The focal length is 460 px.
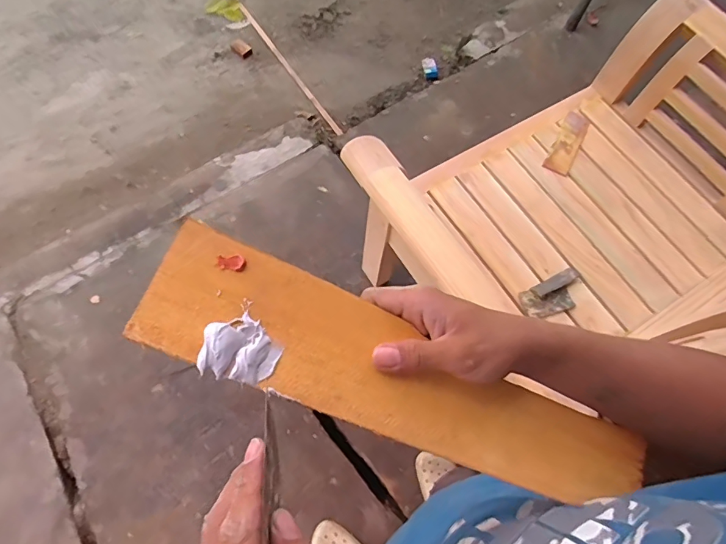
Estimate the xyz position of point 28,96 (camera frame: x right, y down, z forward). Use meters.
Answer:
(-1.362, -0.716, 1.886)

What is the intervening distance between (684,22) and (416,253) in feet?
2.883

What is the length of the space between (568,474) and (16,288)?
160.8 centimetres

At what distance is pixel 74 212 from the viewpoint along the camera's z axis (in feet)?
5.434

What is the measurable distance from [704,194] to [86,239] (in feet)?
5.806

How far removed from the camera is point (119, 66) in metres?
2.006

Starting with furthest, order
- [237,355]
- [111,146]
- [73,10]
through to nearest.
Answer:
[73,10] > [111,146] > [237,355]

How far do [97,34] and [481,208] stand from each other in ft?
6.414

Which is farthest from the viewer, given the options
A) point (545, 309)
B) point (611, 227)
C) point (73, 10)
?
point (73, 10)

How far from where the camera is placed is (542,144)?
1.197 meters

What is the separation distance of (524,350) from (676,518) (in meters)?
0.117

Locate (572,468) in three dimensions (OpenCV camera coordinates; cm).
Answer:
(15.7, 14.7, 34.6)

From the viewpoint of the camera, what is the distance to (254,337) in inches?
10.95

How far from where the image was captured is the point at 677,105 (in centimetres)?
114.9

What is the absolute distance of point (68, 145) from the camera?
1.807 meters

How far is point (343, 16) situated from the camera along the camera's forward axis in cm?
214.4

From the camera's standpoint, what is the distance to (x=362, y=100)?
76.40 inches

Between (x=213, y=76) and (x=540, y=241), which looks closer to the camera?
(x=540, y=241)

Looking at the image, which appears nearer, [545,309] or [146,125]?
[545,309]

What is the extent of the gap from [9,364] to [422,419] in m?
1.469

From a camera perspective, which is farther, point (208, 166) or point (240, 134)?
point (240, 134)

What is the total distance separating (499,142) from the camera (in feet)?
3.916

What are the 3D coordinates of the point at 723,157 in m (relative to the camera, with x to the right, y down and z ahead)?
(0.867, -0.277, 1.116)
